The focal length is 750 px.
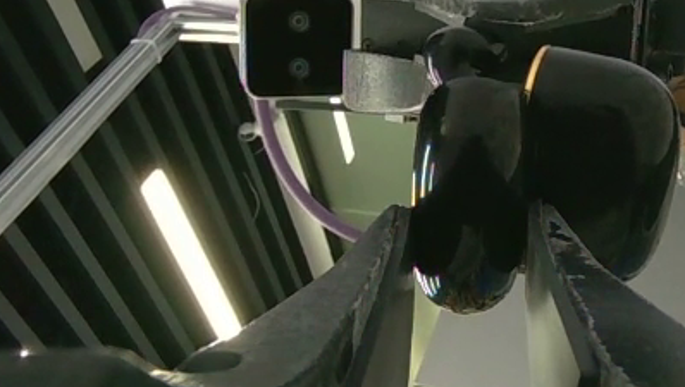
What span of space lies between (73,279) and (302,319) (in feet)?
9.00

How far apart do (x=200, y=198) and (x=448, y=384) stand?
138.6 centimetres

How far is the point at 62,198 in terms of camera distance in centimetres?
259.8

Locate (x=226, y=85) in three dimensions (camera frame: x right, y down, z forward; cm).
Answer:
(-47.9, -46.7, 327.4)

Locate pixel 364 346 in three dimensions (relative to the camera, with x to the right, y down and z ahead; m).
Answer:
(0.003, 0.016, 0.083)

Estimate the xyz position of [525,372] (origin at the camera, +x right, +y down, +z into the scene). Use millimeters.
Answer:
(577, 559, 2323)

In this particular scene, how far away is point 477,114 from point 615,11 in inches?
3.24

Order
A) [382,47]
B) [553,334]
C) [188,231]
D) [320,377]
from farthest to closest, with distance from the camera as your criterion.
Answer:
[188,231], [382,47], [553,334], [320,377]

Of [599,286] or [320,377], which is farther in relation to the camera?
[599,286]

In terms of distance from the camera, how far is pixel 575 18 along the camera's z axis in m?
0.17

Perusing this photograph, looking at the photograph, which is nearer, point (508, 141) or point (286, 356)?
point (286, 356)

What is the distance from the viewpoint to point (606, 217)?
0.453ft

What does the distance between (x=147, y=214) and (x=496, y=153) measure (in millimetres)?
2927

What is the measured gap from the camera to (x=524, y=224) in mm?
134

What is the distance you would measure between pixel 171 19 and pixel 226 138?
2.31 metres

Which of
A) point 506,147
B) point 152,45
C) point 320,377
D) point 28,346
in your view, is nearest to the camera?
point 320,377

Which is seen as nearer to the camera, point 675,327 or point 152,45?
point 675,327

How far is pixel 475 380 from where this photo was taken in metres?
2.38

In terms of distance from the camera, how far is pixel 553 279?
9.7cm

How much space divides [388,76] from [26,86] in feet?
7.46

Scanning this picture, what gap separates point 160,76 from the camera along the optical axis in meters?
2.90

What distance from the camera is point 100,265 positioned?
108.47 inches

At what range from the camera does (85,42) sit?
2502mm
